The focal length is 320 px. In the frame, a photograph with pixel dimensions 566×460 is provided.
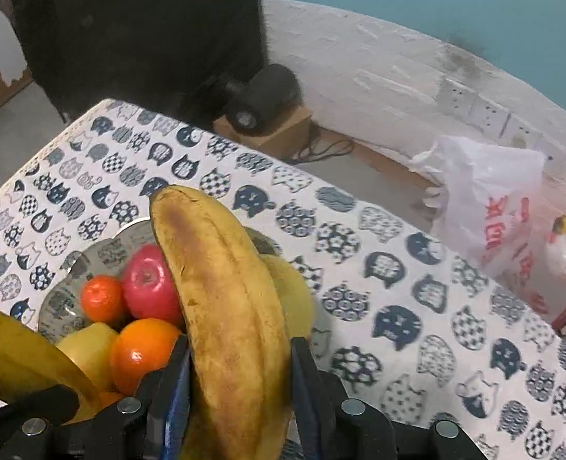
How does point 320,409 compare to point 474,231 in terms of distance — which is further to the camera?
point 474,231

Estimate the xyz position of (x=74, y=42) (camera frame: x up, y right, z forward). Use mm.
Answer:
(394, -391, 462)

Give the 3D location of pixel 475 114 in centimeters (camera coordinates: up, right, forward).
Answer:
(26.9, 44.2, 60.3)

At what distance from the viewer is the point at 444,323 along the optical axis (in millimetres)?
240

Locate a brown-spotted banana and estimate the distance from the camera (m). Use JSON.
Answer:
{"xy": [224, 345], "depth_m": 0.092}

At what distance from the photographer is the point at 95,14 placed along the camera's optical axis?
42.4 centimetres

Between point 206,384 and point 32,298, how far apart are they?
324mm

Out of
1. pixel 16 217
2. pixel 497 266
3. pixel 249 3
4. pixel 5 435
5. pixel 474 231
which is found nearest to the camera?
pixel 5 435

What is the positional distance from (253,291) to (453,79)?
0.720m

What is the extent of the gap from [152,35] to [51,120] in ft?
3.855

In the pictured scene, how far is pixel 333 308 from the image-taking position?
0.265 meters

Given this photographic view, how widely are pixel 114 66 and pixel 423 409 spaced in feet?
2.365

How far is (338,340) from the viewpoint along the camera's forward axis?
0.793 ft

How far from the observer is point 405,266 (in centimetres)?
27.2

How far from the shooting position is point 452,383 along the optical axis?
0.713 ft

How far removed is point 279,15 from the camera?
0.730m

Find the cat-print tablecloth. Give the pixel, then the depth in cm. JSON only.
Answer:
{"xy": [435, 304], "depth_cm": 24.4}

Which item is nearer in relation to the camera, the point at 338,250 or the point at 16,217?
the point at 338,250

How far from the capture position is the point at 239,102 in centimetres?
75.4
